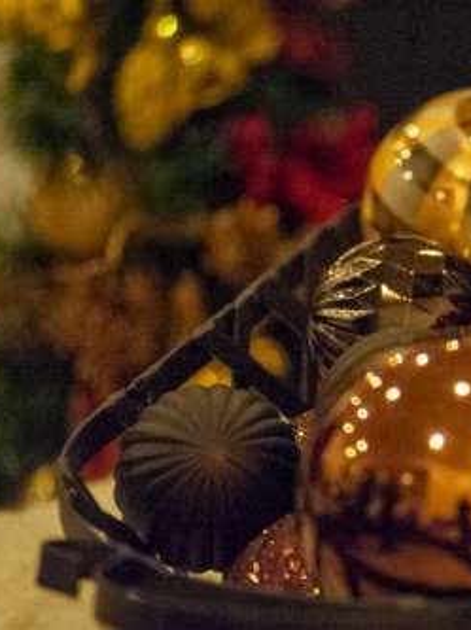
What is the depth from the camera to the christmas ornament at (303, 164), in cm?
121.3
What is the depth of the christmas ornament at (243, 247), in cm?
119.2
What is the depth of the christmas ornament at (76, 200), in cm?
118.1
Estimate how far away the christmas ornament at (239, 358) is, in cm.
103.5
